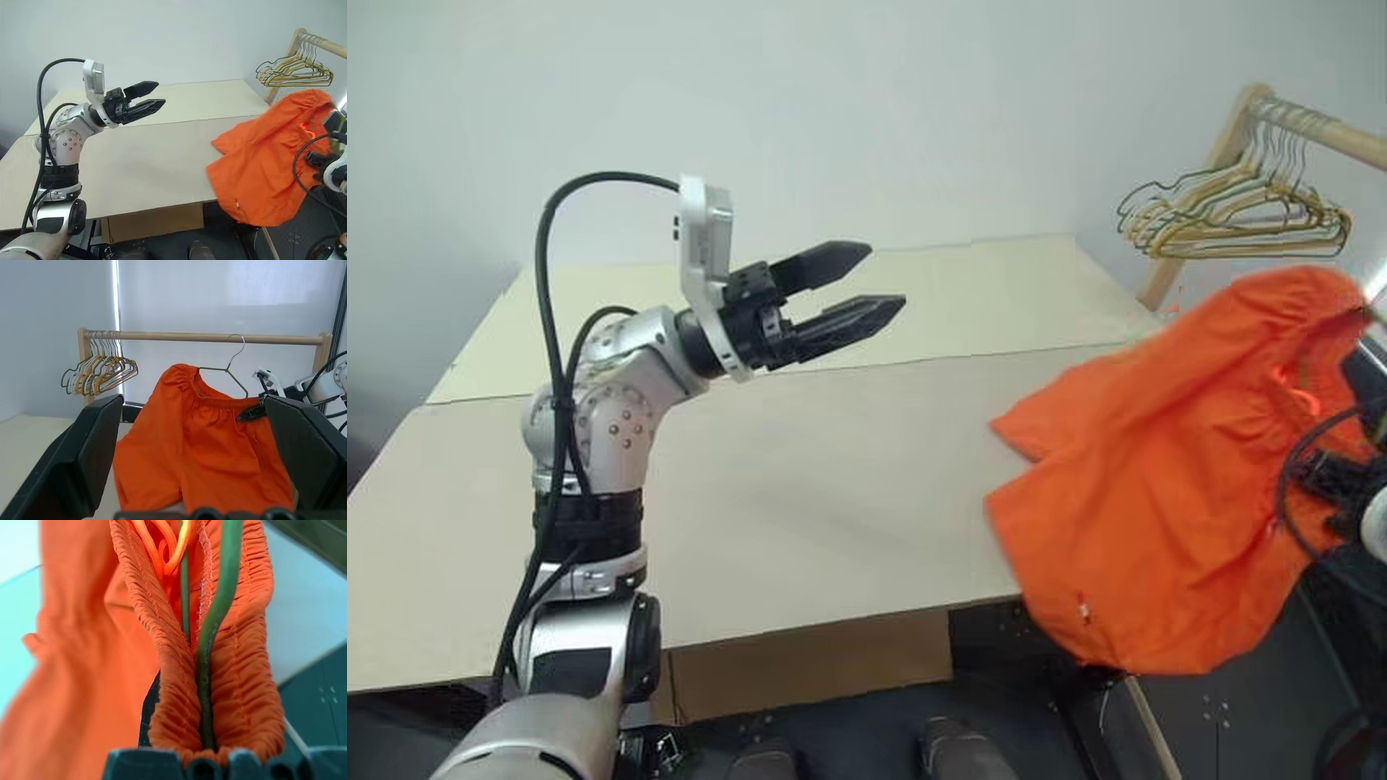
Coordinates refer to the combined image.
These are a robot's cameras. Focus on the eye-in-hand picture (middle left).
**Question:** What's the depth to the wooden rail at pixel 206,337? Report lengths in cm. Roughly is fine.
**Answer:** 68

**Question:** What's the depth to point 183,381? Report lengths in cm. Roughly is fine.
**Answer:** 46

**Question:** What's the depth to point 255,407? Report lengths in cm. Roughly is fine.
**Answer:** 43

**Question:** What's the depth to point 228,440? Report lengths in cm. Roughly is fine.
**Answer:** 44

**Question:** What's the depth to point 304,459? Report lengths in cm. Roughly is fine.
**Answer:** 7

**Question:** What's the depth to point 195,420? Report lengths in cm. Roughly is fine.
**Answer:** 46

